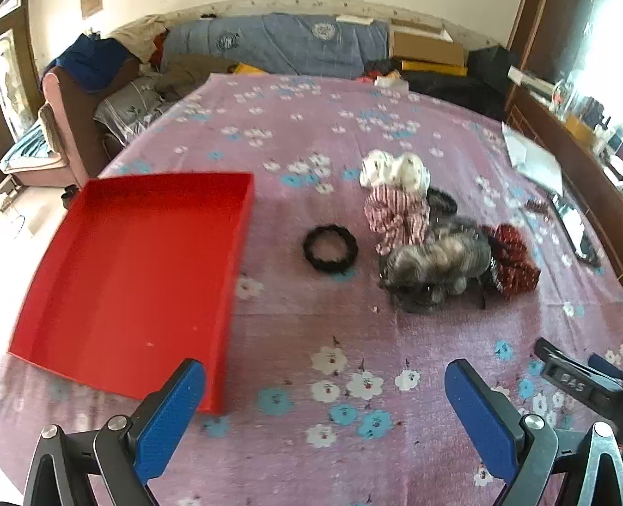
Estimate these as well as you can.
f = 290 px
<question>How far does the camera sit from point (541, 204)?
A. 62.3 cm B. 107.5 cm C. 36.1 cm</question>
<answer>C.</answer>
<question>Depth to point (155, 280), please.
A. 23.6 cm B. 16.0 cm</question>
<answer>A.</answer>
<question>If I'm looking through this camera, how far away is point (197, 473)?
A. 31.3 cm B. 147.7 cm C. 14.4 cm D. 68.0 cm</question>
<answer>C.</answer>
<question>how about point (137, 396), is it farther than 40 cm from the camera
A. Yes B. No</question>
<answer>B.</answer>
<question>Tell me how far it is between point (137, 396) and point (541, 204).
A. 32.4 cm B. 59.4 cm C. 17.7 cm D. 109.0 cm</question>
<answer>B.</answer>
<question>For point (205, 138) and point (337, 244), which is farther from the camera?
A. point (337, 244) B. point (205, 138)</question>
<answer>B.</answer>
<question>What's the distance from my viewpoint to point (452, 49)?
A. 91.4 cm B. 59.1 cm</question>
<answer>A.</answer>
<question>what is distance between point (452, 49) and point (197, 473)
A. 53.3 cm B. 31.8 cm C. 89.5 cm D. 150.1 cm</question>
<answer>D.</answer>
